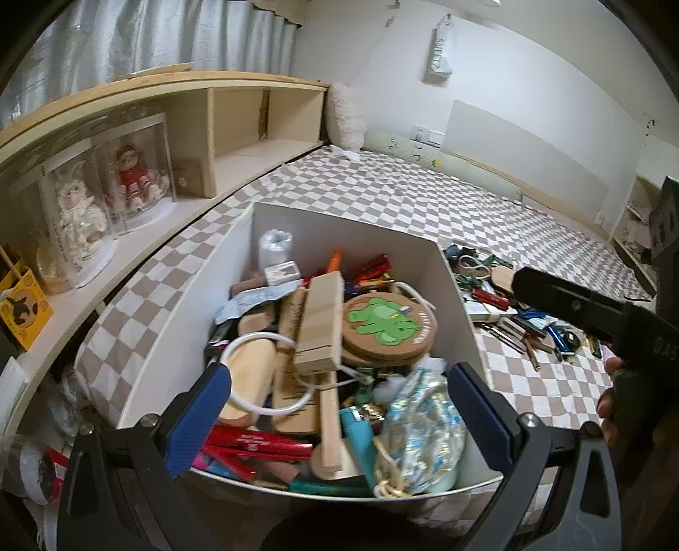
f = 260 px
am i right that point (446, 307) is further from camera than point (202, 106)
Return a boolean.

False

am i right that the white open box near (327, 223) is further from camera than the wooden block near (321, 322)
Return a boolean.

True

am i right that point (445, 139) is further from camera than point (500, 254)
Return a boolean.

True

am i right that point (252, 196) is further from camera than the white pillow near (346, 115)
Return a boolean.

False

